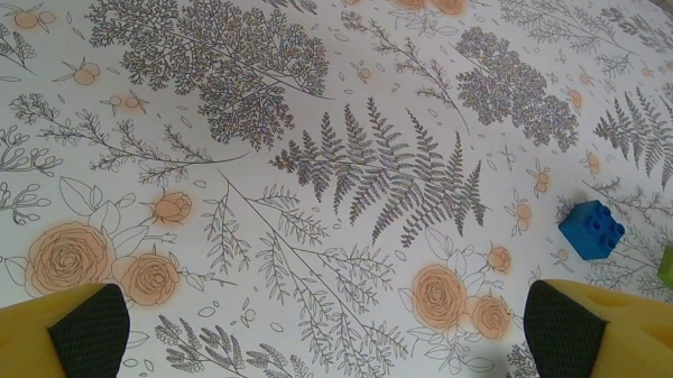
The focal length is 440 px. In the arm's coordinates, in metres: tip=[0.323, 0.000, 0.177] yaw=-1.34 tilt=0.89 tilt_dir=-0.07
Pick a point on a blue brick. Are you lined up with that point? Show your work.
Blue brick: at (591, 228)
Where the gripper would land if lowered straight down: (223, 312)
Gap right in the image ~ 0.258 m
Gap up in the image ~ 0.054 m
Image right, in the arm's axes = (cos(yaw), sin(yaw)) = (cos(-1.34), sin(-1.34)) = (0.229, -0.973)
Image up, in the arm's axes = (-sin(yaw), cos(yaw)) = (0.973, 0.229)
Move = gap right * image right + gap up * image up = 0.258 * (0.229, -0.973) + 0.054 * (0.973, 0.229) = (0.112, -0.239) m
New position = tip + move = (0.323, 0.000) + (0.112, -0.239) = (0.435, -0.239) m
Length of the move = sqrt(0.112**2 + (-0.239)**2) = 0.264 m
Lined up (within 0.02 m)? 0.264 >= 0.02, so no
